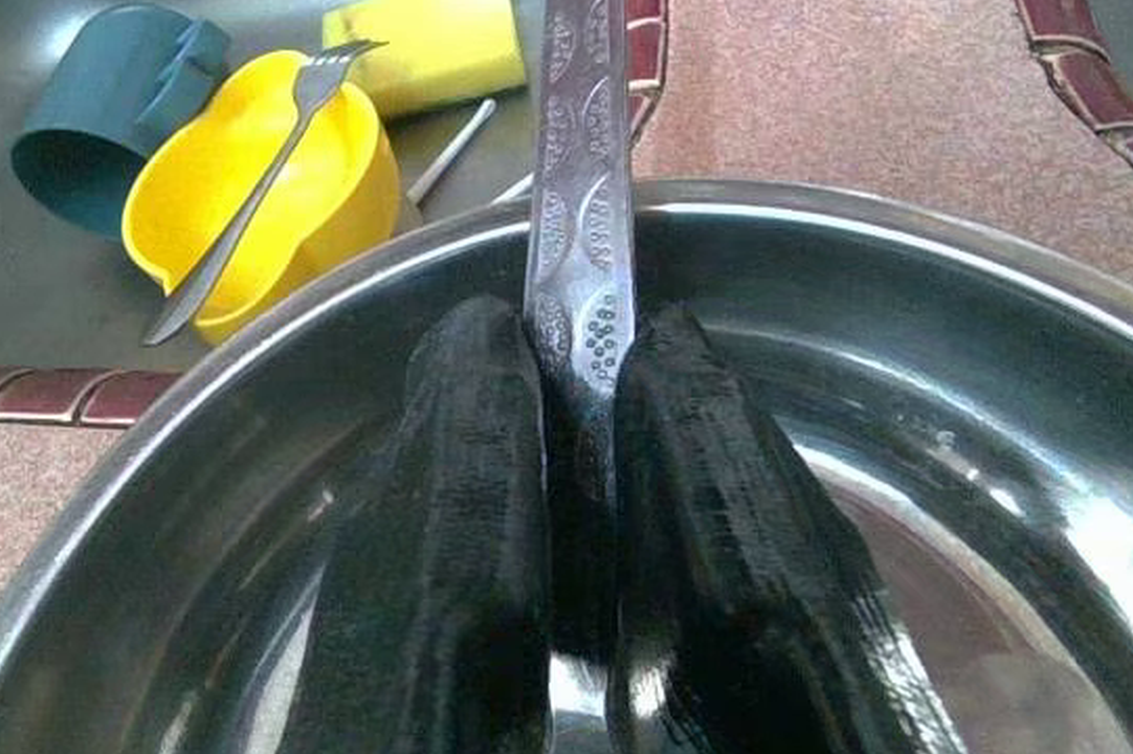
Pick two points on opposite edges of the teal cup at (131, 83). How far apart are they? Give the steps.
True size ≈ 10.9 cm
Edge pixels: (48, 208), (179, 13)
Size in pixels = √((179 - 48)² + (208 - 13)²) = 235 px
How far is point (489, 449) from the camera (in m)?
0.067
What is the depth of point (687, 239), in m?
0.116
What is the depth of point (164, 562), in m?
0.123
